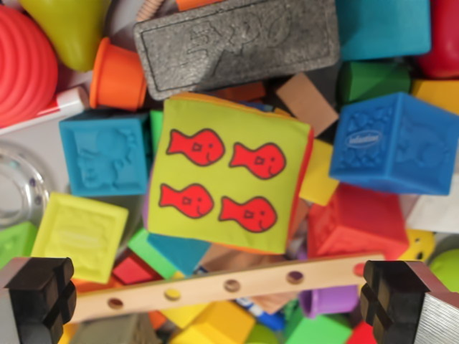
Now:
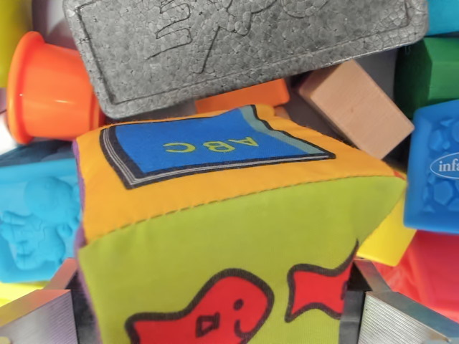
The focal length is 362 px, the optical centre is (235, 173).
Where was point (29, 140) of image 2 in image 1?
[96, 107]
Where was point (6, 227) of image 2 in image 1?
[81, 159]
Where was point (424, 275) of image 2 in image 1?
[339, 210]
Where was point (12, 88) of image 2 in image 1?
[96, 73]
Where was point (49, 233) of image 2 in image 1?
[109, 165]
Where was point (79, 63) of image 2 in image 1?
[136, 61]
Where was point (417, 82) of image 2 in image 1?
[345, 89]
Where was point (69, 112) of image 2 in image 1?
[127, 90]
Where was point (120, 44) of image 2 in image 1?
[165, 55]
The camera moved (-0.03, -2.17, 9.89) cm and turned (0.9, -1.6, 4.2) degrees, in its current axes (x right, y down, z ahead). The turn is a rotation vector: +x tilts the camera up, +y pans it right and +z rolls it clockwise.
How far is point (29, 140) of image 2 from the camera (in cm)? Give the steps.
Match in image 1: (96, 107)
Lens distortion: small
Corrected for the turn = (96, 107) rotated by (-0.9, 1.6, -4.2) degrees = (104, 123)
Disparity in x = 104 - 29 = 75 px
Pixels from centre = 104 - 235 = -131 px
Depth = (focal length * move right - pixels from centre * move ahead) / disparity = (362 * (-0.03) - (-131) * 9.89) / 75 = (-10.86 - (-1295.59)) / 75 = 1284.73 / 75 = 17.1 cm
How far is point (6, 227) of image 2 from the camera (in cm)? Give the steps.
Match in image 1: (81, 159)
Lens distortion: small
Corrected for the turn = (81, 159) rotated by (-0.9, 1.6, -4.2) degrees = (92, 176)
Disparity in x = 92 - 6 = 86 px
Pixels from centre = 92 - 235 = -143 px
Depth = (focal length * move right - pixels from centre * move ahead) / disparity = (362 * (-0.03) - (-143) * 9.89) / 86 = (-10.86 - (-1414.27)) / 86 = 1403.41 / 86 = 16.3 cm
